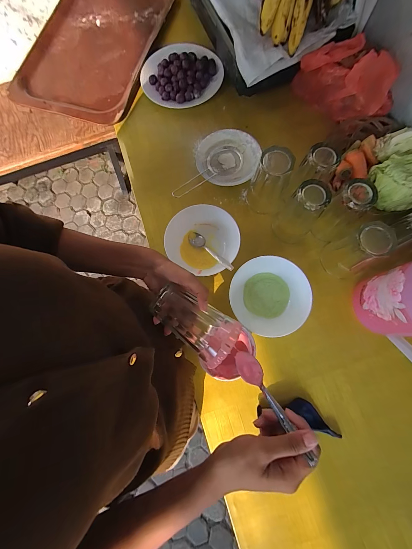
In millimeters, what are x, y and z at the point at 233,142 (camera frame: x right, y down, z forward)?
(61, -295, 544)

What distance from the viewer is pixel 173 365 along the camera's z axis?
367 millimetres

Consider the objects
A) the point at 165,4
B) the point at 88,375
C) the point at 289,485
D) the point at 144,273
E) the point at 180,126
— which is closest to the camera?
the point at 88,375

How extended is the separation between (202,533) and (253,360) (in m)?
1.282

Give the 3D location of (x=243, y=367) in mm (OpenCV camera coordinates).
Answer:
(50, 124, 323)

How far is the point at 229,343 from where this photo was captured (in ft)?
1.089

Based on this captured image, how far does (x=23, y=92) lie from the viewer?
59.4cm

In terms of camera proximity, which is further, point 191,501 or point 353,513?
point 353,513

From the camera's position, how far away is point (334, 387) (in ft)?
1.467

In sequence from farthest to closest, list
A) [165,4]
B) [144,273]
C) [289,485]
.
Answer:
1. [165,4]
2. [144,273]
3. [289,485]

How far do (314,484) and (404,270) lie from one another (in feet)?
1.262

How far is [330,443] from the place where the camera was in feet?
1.403

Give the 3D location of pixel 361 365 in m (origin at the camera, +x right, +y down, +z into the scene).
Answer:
(0.293, 0.173, 0.459)

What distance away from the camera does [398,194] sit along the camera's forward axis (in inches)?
18.02

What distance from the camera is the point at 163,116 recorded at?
23.03 inches

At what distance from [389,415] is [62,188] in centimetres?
180.4

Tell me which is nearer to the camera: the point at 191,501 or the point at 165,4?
the point at 191,501

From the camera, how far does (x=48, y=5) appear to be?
2.934 feet

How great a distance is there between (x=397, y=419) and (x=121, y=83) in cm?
95.5

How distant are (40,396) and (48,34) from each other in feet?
3.119

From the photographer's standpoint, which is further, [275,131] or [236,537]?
[275,131]

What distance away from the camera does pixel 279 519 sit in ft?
1.343

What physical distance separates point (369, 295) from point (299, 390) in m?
0.210
